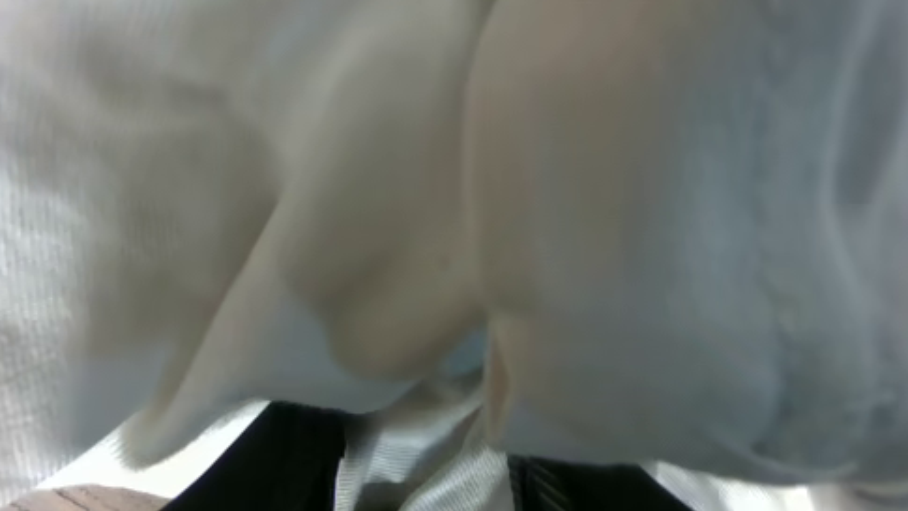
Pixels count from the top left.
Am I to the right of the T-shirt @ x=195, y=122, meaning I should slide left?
yes
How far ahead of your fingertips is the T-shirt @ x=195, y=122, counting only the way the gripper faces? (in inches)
0.2 in
